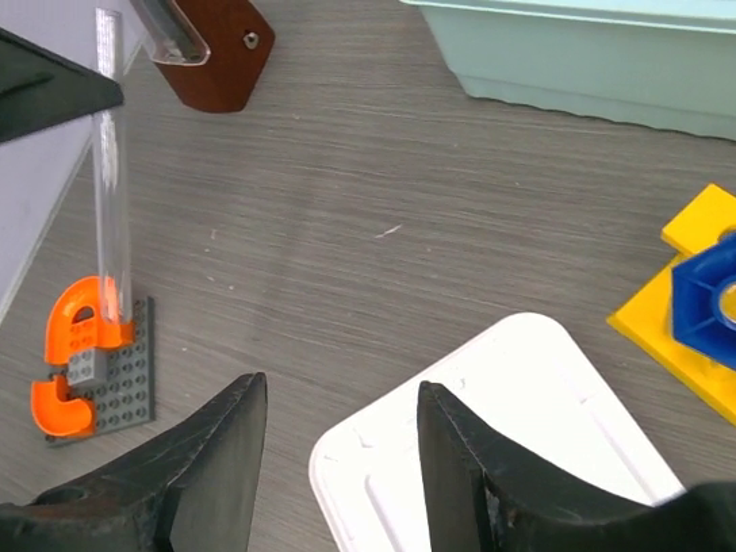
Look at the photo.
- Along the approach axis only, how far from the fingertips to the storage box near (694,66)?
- Around 26.3cm forward.
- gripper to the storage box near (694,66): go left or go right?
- Easy: right.
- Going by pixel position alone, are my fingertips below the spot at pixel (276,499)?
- No.
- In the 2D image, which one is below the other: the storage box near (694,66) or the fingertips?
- In the 2D image, the fingertips are below the storage box near (694,66).
